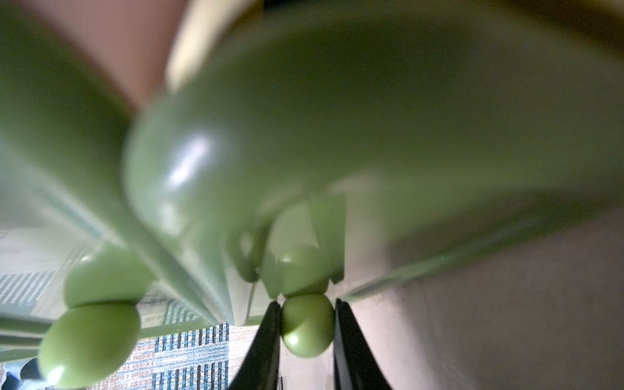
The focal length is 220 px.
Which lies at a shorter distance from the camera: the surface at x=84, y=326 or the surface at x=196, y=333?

The surface at x=84, y=326.

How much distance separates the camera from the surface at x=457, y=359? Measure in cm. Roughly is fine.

7 cm.

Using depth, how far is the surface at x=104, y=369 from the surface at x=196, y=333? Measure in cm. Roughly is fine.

50 cm.

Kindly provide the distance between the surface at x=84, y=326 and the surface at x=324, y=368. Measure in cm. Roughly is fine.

19 cm.

